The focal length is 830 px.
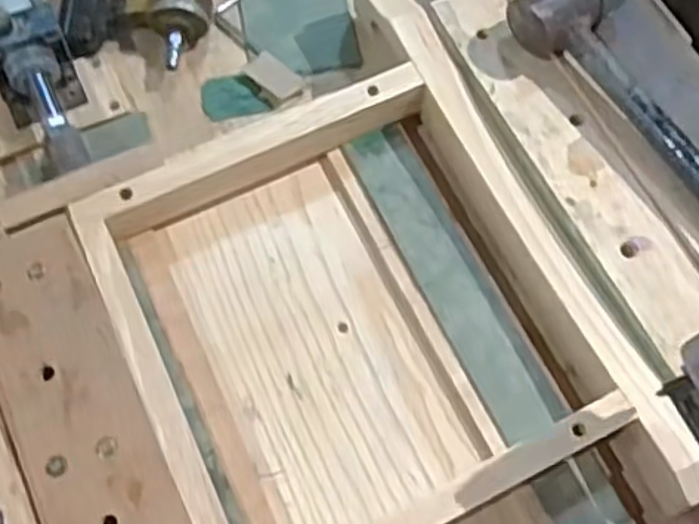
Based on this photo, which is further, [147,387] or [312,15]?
[312,15]

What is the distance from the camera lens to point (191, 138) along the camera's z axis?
2.147ft

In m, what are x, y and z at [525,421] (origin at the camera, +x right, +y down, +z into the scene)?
(0.116, 0.105, 0.565)

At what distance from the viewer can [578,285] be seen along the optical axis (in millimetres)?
559

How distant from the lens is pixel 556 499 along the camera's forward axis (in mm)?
548

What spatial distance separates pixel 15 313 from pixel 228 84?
0.838ft

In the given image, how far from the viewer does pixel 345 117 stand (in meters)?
0.589

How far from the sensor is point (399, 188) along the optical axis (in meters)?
0.618

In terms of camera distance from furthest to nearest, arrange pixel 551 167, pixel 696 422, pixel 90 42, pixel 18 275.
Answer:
pixel 90 42
pixel 551 167
pixel 18 275
pixel 696 422

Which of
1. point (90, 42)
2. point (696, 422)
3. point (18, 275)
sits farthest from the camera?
point (90, 42)

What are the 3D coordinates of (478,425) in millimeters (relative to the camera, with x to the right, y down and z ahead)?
(85, 109, 568)

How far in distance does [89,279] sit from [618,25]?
420 mm

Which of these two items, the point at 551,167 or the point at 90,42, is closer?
the point at 551,167

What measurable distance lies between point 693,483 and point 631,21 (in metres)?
0.322

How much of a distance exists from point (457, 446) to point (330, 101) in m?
0.255

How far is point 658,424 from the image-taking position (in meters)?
0.523

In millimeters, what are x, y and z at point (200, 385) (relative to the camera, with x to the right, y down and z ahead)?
(-101, 83, 563)

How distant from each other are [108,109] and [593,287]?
1.275 ft

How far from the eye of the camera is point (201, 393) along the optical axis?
56.1cm

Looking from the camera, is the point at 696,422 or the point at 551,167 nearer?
the point at 696,422

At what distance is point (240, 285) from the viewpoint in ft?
1.961

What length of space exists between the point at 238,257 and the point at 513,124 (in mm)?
220

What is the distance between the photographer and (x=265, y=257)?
23.91 inches
